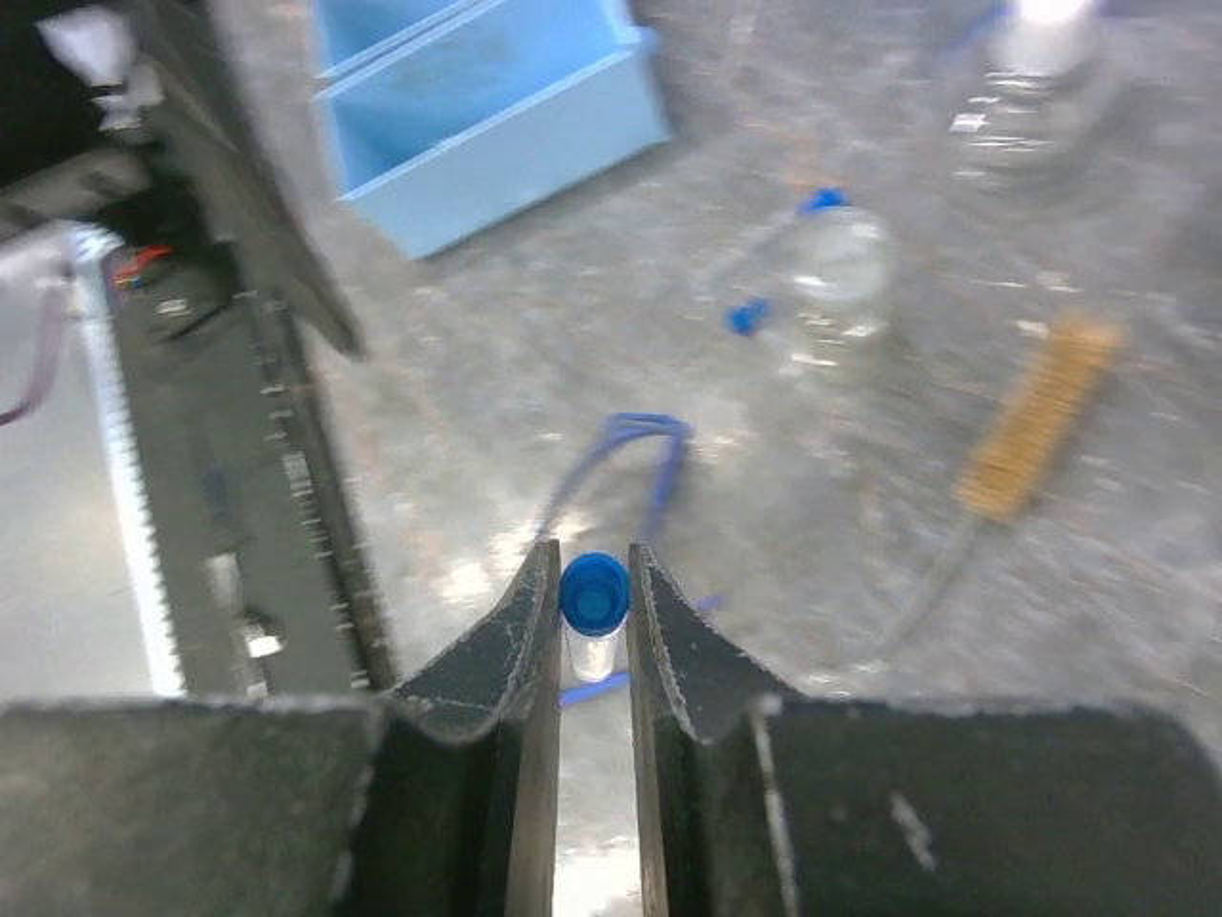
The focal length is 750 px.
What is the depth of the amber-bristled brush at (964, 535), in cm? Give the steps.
Actual span ≈ 17.4 cm
Edges: (889, 657), (1099, 320)
Apparent span = √((1099 - 889)² + (657 - 320)²) = 397 px
Depth = focal length · actual span / apparent span = 750 · 17.4 / 397 = 32.9 cm
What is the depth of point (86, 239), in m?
0.548
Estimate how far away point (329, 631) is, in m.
0.409
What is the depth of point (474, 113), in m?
0.442
